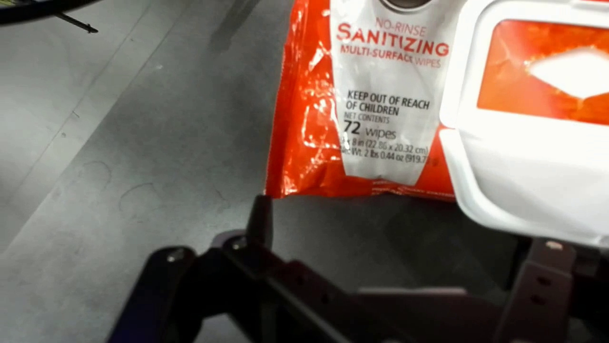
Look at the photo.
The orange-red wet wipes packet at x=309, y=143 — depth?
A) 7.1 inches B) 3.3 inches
A

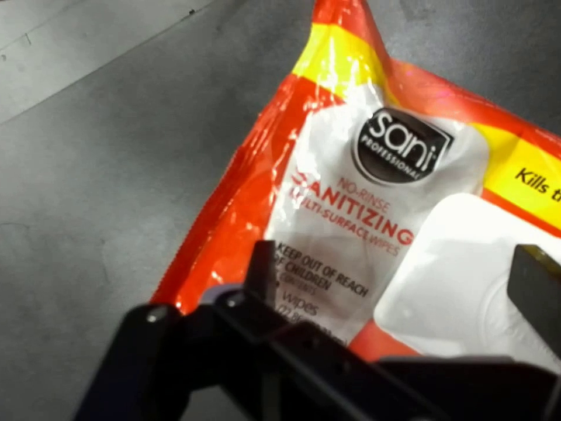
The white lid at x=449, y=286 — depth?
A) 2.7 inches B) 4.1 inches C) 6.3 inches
C

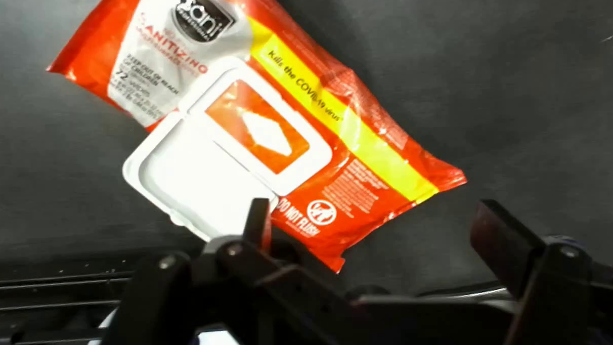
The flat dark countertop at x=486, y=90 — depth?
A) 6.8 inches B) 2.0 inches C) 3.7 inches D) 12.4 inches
D

